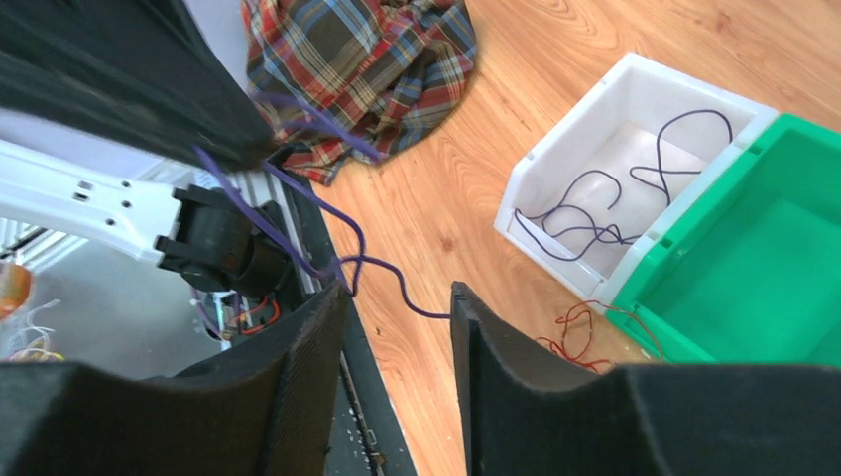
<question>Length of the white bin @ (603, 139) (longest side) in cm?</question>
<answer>Roughly 18.4 centimeters at its longest.</answer>
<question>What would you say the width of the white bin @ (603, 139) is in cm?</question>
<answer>Something like 12.1 centimeters.</answer>
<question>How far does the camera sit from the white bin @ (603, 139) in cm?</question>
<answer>The camera is 38.8 centimeters from the white bin @ (603, 139).</answer>
